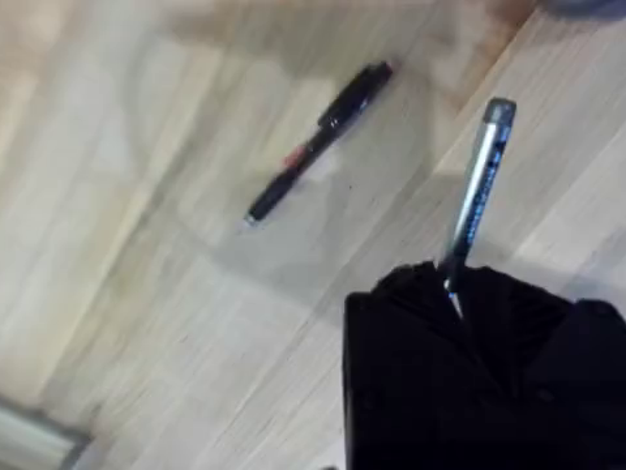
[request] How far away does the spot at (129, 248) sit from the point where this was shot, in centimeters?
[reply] I'd estimate 33.9 centimeters.
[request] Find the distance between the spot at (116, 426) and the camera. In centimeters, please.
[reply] That's 39.3 centimeters.
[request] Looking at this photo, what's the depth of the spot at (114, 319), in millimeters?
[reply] Maybe 360 millimeters.
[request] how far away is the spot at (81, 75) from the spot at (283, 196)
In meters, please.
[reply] It's about 0.143 meters.
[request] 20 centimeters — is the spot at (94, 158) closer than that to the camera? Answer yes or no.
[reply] No.
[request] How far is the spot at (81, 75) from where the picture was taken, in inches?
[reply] Its depth is about 11.7 inches.
